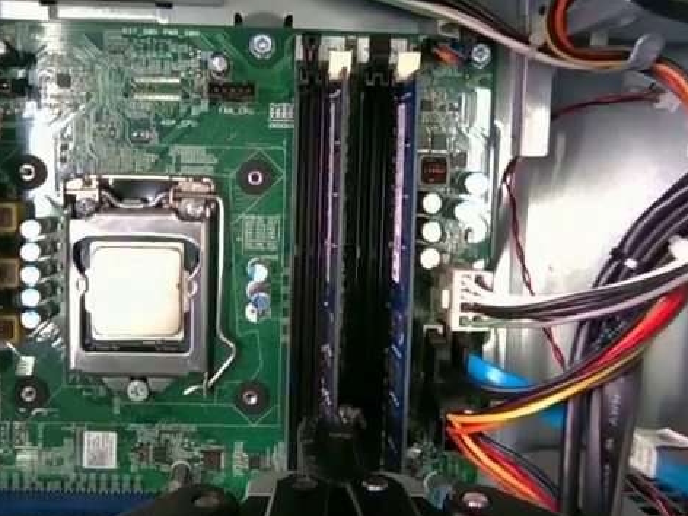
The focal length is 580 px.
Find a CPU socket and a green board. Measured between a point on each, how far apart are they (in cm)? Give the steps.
CPU socket: pixel (143, 233), depth ~ 18.8 cm
Green board: pixel (114, 99), depth ~ 19.1 cm
Difference in the image plane ~ 4.5 cm
Depth difference = 19.1 - 18.8 = 0.3 cm
Total distance = sqrt(difference in the image plane**2 + depth difference**2) = sqrt(4.5**2 + 0.3**2) = 4.5 cm
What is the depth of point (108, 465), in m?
0.198
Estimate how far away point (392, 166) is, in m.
0.182
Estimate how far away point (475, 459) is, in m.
0.169
